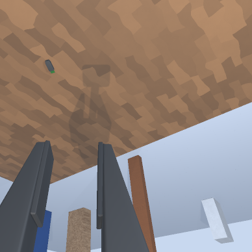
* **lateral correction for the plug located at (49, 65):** left
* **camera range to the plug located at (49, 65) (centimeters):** 44.9
